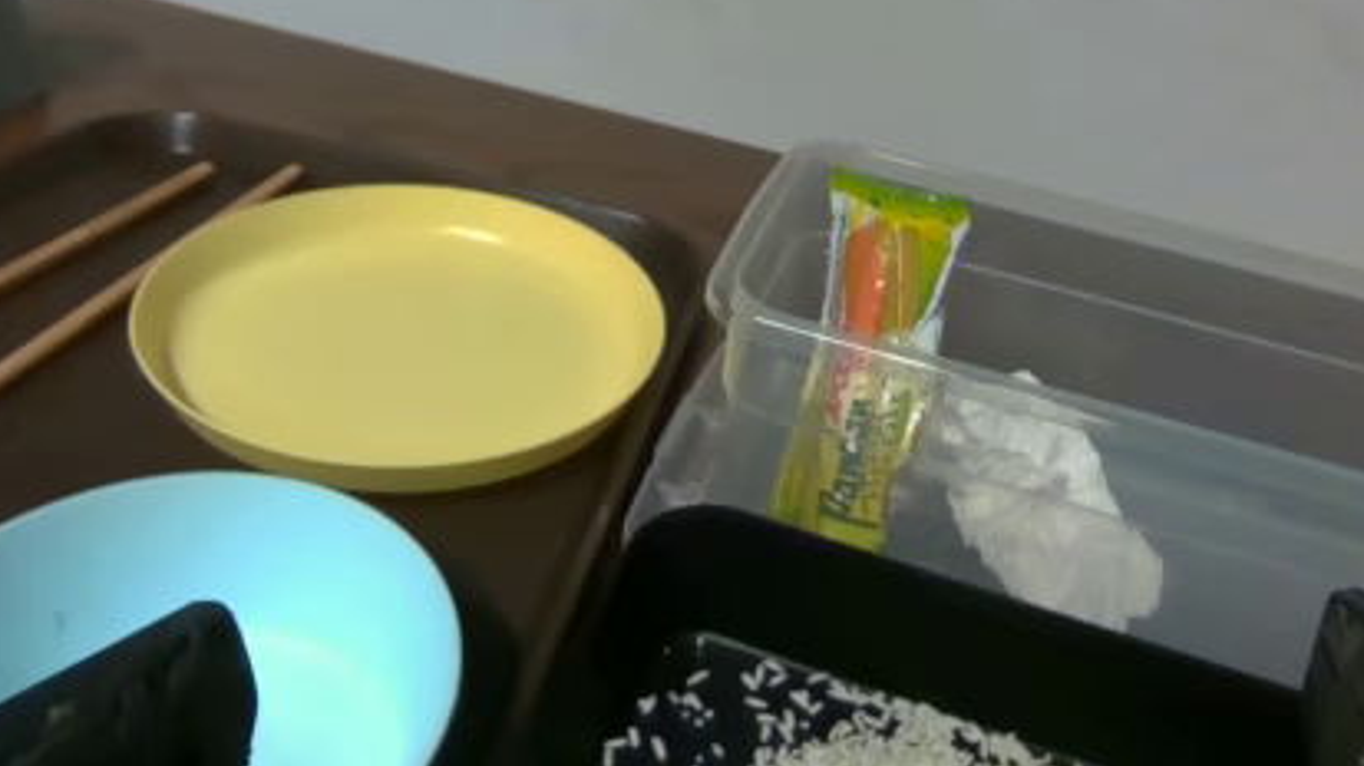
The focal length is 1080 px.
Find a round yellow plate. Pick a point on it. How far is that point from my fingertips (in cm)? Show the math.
Where the fingertips would meet: at (754, 695), depth ≈ 9.5 cm
Round yellow plate: at (394, 338), depth ≈ 40.0 cm
Ahead = object depth − fingertip depth = 40.0 − 9.5 = 30.5 cm
Right of the fingertips ≈ -13.5 cm
Down from the fingertips ≈ -2.1 cm
Distance = √(ahead² + right² + down²) = √(30.5² + (-13.5)² + (-2.1)²) = 33.4 cm
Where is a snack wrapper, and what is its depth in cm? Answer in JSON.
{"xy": [903, 226], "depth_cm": 35.5}
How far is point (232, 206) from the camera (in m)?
0.456
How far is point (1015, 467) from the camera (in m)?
0.316
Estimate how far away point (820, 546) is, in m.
0.289
